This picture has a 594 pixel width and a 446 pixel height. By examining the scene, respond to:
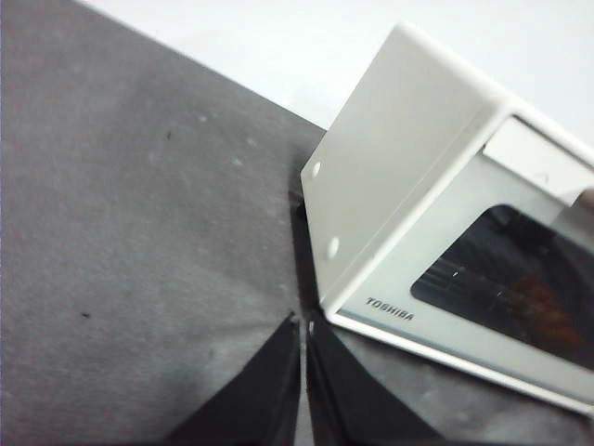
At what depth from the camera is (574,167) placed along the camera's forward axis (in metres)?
0.237

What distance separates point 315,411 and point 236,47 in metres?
0.650

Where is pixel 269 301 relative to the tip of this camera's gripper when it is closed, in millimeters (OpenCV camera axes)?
(-26, 33, 191)

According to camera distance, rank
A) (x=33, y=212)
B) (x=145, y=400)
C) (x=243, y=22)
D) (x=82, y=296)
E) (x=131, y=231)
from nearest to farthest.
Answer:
1. (x=145, y=400)
2. (x=82, y=296)
3. (x=33, y=212)
4. (x=131, y=231)
5. (x=243, y=22)

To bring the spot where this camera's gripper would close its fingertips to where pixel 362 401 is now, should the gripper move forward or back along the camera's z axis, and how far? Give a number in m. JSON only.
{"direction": "back", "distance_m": 0.059}

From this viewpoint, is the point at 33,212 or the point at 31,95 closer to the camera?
the point at 33,212

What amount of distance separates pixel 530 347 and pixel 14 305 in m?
0.363

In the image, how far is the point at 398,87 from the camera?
1.062ft

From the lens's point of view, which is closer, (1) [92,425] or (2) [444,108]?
(1) [92,425]

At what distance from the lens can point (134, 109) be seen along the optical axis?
1.440ft

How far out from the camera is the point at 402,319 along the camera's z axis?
309 millimetres

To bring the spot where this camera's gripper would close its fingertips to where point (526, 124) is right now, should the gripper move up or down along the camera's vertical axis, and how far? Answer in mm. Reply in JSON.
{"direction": "up", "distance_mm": 78}

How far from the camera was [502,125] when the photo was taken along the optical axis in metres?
0.219

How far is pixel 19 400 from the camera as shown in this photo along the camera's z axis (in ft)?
0.611

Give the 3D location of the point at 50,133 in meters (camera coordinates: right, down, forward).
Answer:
(-0.201, -0.071, 0.336)

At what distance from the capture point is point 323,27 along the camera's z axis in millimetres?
640

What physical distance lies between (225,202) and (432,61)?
0.213m

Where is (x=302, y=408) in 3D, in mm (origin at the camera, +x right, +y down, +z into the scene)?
(-1, 116, 266)

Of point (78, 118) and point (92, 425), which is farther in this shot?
point (78, 118)

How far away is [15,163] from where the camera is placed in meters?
0.291

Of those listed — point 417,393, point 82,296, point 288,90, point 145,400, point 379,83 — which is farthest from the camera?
point 288,90

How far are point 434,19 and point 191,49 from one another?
0.369 m

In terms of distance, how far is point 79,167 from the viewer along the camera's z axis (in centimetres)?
32.4

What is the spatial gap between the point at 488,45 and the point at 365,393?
27.82 inches

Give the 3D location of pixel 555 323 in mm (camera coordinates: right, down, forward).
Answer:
(196, 78, 331)

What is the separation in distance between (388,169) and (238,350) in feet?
0.513

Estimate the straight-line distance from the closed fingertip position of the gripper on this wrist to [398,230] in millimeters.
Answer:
139
